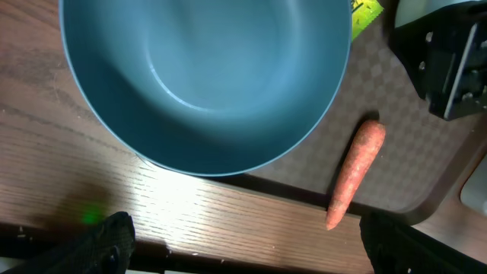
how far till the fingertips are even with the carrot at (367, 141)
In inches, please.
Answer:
~6.4 inches.
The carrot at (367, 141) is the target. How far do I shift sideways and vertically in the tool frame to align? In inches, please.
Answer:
5.1 inches right and 1.9 inches down.
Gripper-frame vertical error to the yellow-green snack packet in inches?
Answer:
3.0 inches up.
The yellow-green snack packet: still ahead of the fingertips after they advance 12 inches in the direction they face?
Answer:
Nope.
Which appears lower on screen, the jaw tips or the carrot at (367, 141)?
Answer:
The jaw tips.
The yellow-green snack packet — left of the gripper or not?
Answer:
Nope.
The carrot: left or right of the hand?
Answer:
Right.
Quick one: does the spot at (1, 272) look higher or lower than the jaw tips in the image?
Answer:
Lower.
